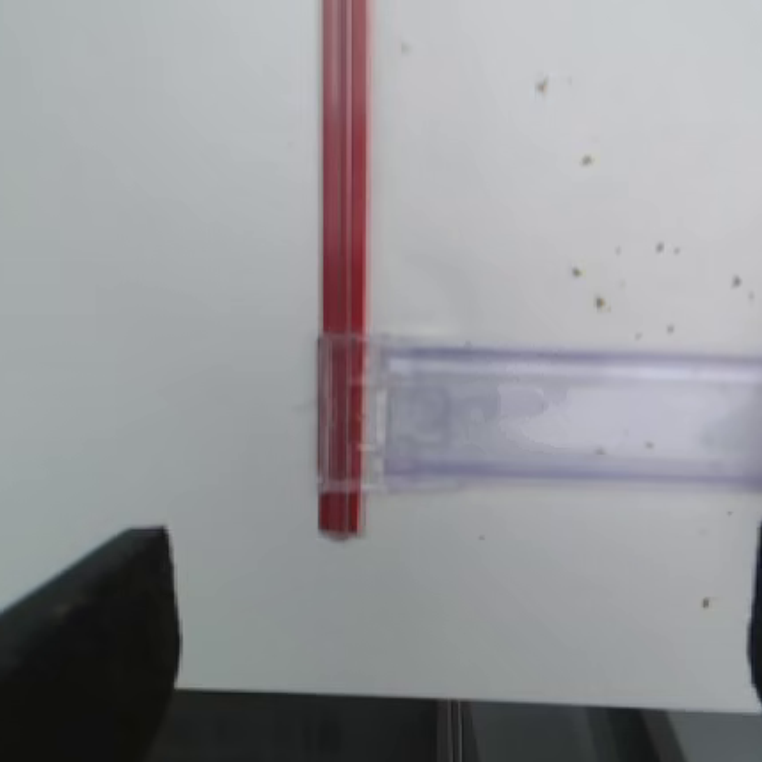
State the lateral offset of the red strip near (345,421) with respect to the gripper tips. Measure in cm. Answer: 2.9 centimeters to the left
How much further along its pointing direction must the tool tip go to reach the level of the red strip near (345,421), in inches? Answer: 3.9 inches
